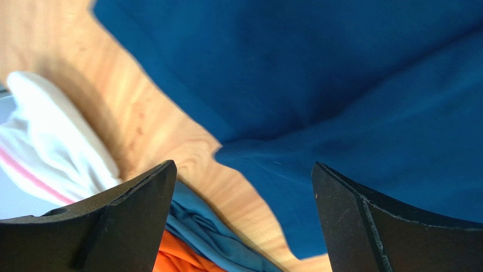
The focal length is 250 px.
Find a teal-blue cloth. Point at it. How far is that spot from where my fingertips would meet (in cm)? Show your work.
Where the fingertips would meet: at (243, 169), depth ≈ 14.9 cm
Teal-blue cloth: at (195, 225), depth ≈ 25.6 cm
Ahead = object depth - fingertip depth = 25.6 - 14.9 = 10.7 cm
Right of the fingertips ≈ -5.1 cm
Down from the fingertips ≈ 7.2 cm
Total distance = √(ahead² + right² + down²) = √(10.7² + (-5.1)² + 7.2²) = 13.9 cm
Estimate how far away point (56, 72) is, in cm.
28.8
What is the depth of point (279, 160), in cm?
19.2
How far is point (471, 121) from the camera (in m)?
0.13
